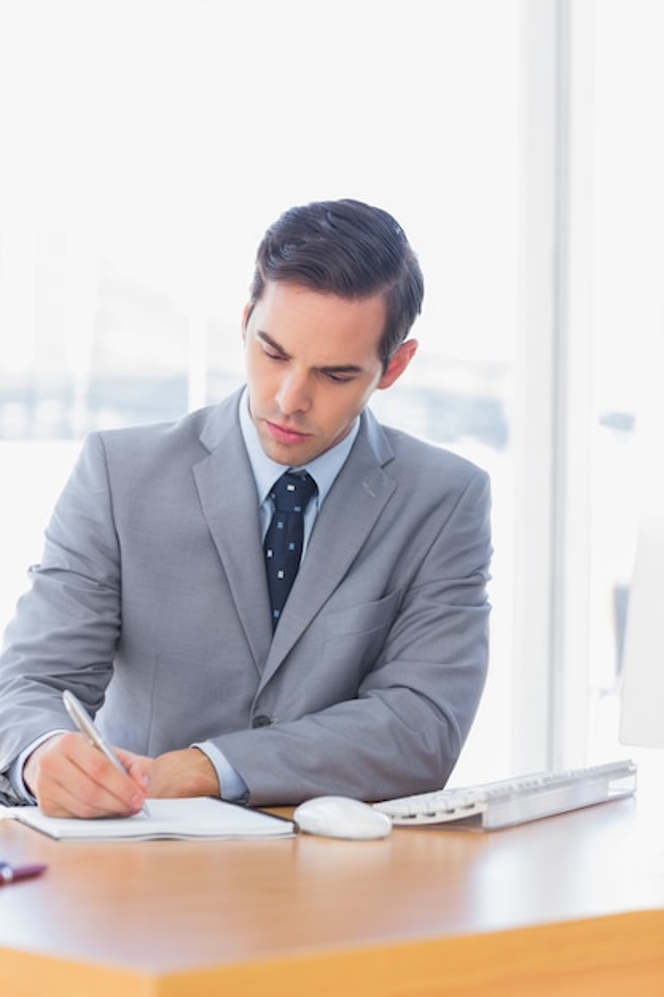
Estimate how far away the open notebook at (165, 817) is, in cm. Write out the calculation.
Edge pixels: (16, 820), (291, 820)
Actual size ≈ 23.0 cm
Apparent size = 291 − 16 = 275 px
Focal length ≈ 2490 px
Distance from the camera = focal length × actual size ÷ apparent size = 2490 × 23.0 ÷ 275 = 208.3 cm
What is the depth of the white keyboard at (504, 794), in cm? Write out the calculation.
Edge pixels: (391, 822), (636, 781)
Actual size ≈ 21.7 cm
Apparent size = √((636 − 391)² + (822 − 781)²) = 248 px
Distance from the camera = focal length × actual size ÷ apparent size = 2490 × 21.7 ÷ 248 = 217.9 cm
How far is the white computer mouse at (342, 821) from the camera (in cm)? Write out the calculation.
Edge pixels: (293, 813), (392, 823)
Actual size ≈ 8.3 cm
Apparent size = √((392 − 293)² + (823 − 813)²) = 100 px
Distance from the camera = focal length × actual size ÷ apparent size = 2490 × 8.3 ÷ 100 = 206.7 cm
